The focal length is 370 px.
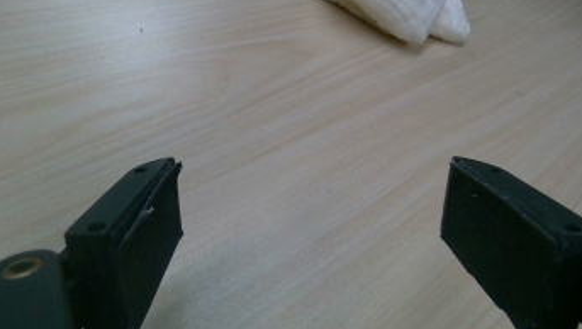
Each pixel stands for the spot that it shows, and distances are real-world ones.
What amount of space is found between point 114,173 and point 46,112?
0.148ft

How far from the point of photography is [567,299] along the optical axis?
0.068m

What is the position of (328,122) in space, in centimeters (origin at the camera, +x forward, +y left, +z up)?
(19.2, -1.9, 2.2)

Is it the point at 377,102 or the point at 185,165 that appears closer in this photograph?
the point at 185,165

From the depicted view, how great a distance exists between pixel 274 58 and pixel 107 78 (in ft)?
0.298

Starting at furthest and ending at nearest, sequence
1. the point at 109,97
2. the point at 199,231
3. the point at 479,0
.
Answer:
1. the point at 479,0
2. the point at 109,97
3. the point at 199,231

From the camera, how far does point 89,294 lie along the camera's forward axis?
6.3 cm

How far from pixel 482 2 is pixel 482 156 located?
0.208 meters

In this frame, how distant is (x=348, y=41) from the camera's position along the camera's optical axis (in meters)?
0.244

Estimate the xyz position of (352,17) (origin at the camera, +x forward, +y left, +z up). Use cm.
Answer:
(26.4, -4.4, 10.6)

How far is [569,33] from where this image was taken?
0.339 meters

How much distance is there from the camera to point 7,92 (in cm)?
15.5

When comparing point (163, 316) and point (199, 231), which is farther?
point (199, 231)

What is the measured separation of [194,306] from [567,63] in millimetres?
334

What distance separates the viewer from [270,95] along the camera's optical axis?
0.194 m

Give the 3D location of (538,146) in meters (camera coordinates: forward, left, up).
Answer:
(0.223, -0.146, 0.011)

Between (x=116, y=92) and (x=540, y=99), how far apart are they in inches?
10.52

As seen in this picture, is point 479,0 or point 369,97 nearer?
point 369,97

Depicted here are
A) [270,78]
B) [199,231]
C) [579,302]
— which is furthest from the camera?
[270,78]

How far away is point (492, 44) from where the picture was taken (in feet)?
0.951

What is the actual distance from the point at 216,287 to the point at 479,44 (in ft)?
0.873

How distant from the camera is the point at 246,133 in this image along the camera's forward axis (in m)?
0.175

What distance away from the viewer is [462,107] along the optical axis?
0.228 m
